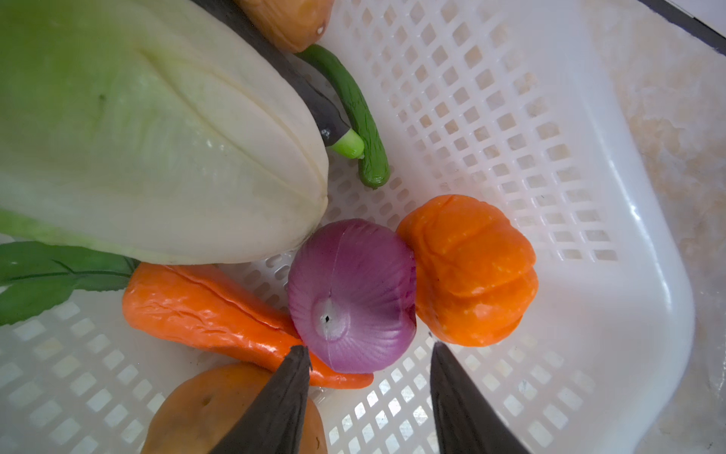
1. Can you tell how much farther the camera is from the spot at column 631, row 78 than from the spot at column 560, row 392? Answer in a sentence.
The spot at column 631, row 78 is 12.1 centimetres farther back.
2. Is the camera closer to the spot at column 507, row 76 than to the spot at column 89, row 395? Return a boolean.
True
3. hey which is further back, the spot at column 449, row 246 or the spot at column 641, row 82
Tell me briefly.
Probably the spot at column 641, row 82.
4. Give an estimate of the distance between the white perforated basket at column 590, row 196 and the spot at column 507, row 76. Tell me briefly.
Close to 6.4 centimetres.
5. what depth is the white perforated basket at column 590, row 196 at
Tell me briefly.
Estimated at 11.7 centimetres.
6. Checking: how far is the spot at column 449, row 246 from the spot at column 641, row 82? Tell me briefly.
Around 29.3 centimetres, point to point.
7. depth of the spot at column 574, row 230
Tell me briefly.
12.7 centimetres.
